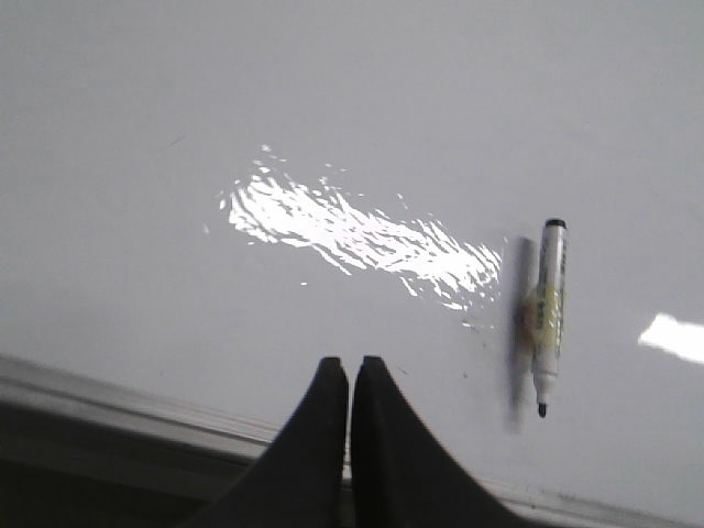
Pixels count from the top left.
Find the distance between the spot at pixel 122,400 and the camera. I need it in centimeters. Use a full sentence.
The image puts the spot at pixel 122,400 at a depth of 25.1 centimeters.
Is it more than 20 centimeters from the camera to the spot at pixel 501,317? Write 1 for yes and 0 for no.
1
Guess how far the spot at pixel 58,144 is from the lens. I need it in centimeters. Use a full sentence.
Seen from the camera, the spot at pixel 58,144 lies at a depth of 27.4 centimeters.
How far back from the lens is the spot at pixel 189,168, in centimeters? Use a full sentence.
The spot at pixel 189,168 lies at roughly 29.7 centimeters from the camera.
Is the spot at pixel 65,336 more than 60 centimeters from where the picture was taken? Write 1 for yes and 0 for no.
0
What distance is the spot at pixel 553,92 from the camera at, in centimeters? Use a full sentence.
Along the camera's viewing axis, the spot at pixel 553,92 is 43.7 centimeters out.
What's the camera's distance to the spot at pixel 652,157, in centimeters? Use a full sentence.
From the lens, the spot at pixel 652,157 is about 46.4 centimeters away.
